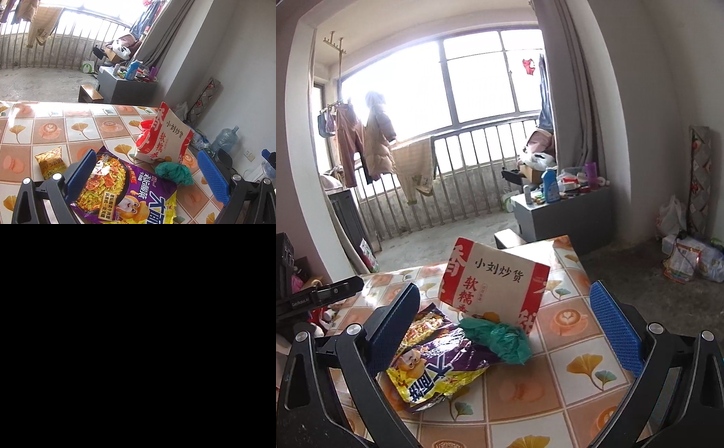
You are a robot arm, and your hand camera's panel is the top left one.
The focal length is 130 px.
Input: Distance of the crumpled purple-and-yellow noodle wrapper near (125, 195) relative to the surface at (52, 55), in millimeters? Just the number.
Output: 2273
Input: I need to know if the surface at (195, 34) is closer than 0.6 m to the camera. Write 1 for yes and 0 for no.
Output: 0
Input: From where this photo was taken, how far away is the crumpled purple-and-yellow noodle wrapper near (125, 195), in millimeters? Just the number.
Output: 198
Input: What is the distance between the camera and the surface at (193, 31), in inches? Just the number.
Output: 43
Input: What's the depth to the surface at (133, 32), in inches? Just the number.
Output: 61
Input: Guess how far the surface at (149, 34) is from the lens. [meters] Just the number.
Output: 1.22
